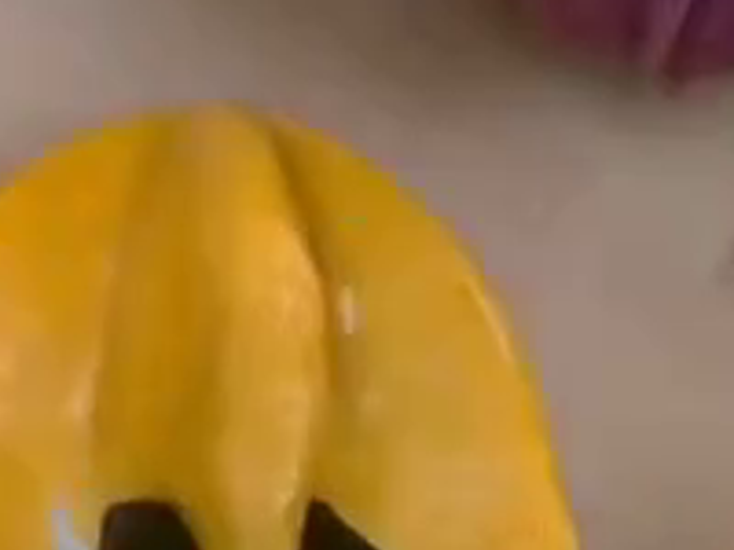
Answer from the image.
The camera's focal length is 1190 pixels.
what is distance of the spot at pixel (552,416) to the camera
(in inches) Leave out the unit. 7.1
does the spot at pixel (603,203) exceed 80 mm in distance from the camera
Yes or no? yes
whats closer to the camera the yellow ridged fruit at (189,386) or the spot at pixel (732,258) yellow ridged fruit at (189,386)
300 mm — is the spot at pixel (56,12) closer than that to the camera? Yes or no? yes
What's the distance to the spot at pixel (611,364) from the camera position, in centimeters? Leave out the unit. 18.4
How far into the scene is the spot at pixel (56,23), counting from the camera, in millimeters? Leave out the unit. 149
